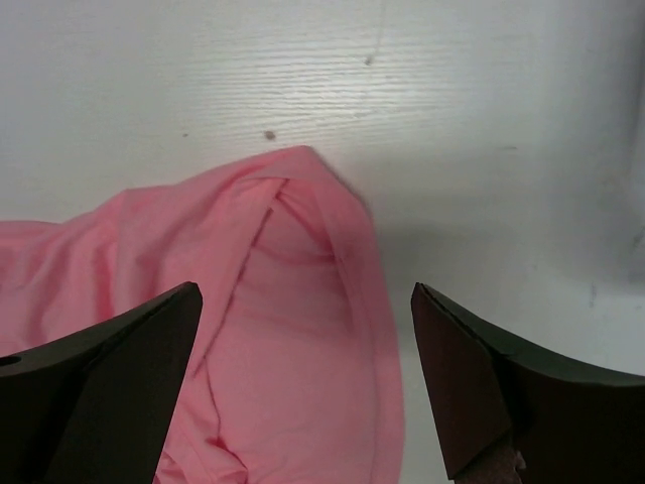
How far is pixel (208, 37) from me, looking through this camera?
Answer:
about 23.4 centimeters
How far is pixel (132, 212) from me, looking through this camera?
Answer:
about 25.7 centimeters
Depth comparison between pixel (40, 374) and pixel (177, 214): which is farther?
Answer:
pixel (177, 214)
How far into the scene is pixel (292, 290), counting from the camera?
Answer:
about 26.9 centimeters
